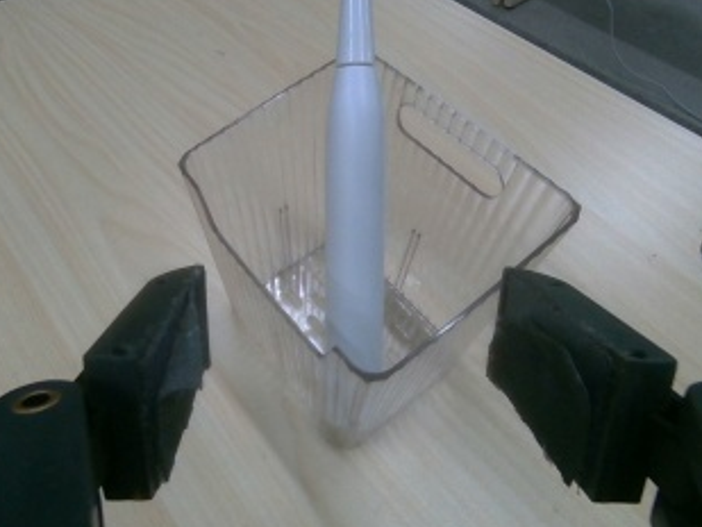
Input: quick q: the spot at pixel column 212, row 380 under 30 centimeters from the cam? Answer yes or no.
Output: Yes
Input: Compute the depth of the stick at pixel column 355, row 198 in camera coordinates.
Output: 19.3 centimeters
Input: Depth to the bin at pixel column 462, row 221, please.
Output: 21.0 centimeters
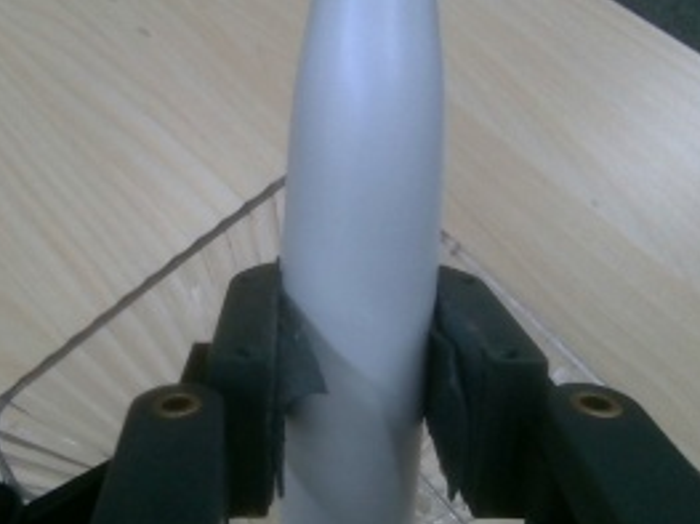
Input: quick q: the spot at pixel column 472, row 1 under 20 centimeters from the cam? Answer yes or no.
Output: No
Input: Compute the depth of the long white tapered handle at pixel column 360, row 192 in camera coordinates.
Output: 8.2 centimeters
Input: Depth to the spot at pixel column 89, row 336, please.
Output: 21.7 centimeters
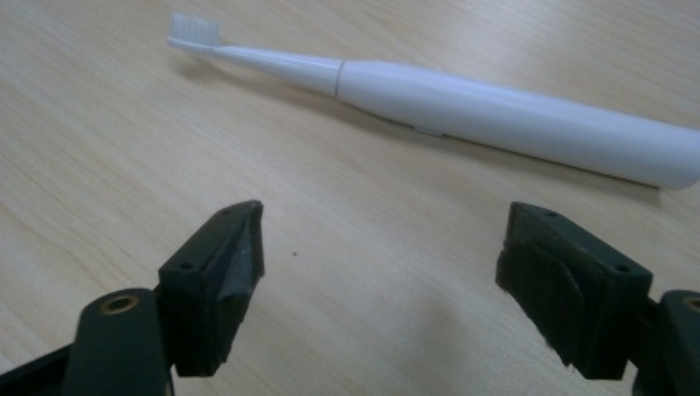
Input: quick q: the white electric toothbrush at pixel column 461, row 113 under 30 centimeters from the cam? Answer yes or no.
Output: Yes
Input: Compute the depth of the spot at pixel column 134, row 253 in camera coordinates.
Output: 12.8 centimeters
Input: Depth to the spot at pixel column 47, row 337, please.
Output: 11.4 centimeters
